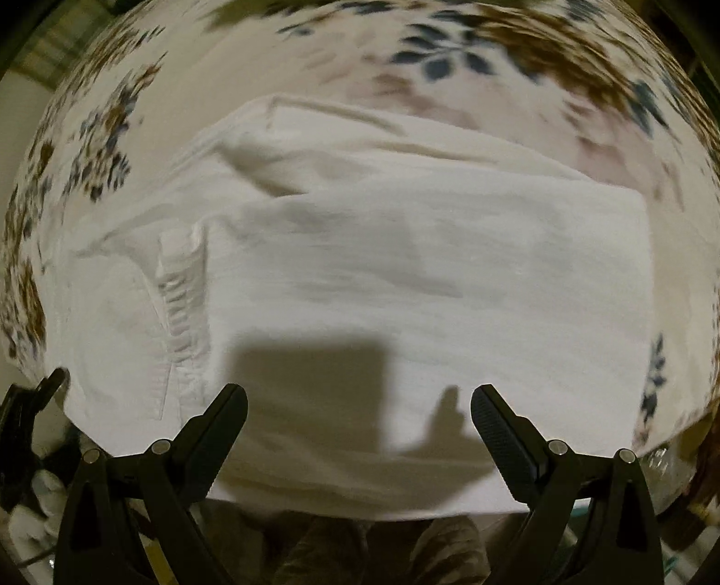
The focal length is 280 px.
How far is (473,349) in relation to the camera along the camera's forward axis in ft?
0.392

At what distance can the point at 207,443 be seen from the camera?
0.229 ft

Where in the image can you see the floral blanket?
(521, 78)

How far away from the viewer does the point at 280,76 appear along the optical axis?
0.144m

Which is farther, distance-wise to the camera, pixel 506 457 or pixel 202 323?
pixel 202 323

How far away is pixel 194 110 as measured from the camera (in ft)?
0.491

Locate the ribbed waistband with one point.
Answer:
[181, 308]

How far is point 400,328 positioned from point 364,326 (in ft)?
0.052

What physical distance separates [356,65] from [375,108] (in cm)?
4.4

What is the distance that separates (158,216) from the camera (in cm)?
14.6

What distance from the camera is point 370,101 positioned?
139 millimetres

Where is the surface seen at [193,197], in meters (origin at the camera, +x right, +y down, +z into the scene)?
(-0.102, -0.060, 0.146)

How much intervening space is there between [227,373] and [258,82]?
188mm

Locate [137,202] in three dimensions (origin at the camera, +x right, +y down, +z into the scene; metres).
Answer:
(-0.160, -0.067, 0.150)

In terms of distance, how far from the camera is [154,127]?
0.153 metres

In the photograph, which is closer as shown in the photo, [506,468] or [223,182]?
[506,468]

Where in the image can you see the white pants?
(406, 280)

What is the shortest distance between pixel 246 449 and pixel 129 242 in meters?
0.158

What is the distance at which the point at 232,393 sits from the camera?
0.092 meters

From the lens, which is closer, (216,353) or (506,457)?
(506,457)
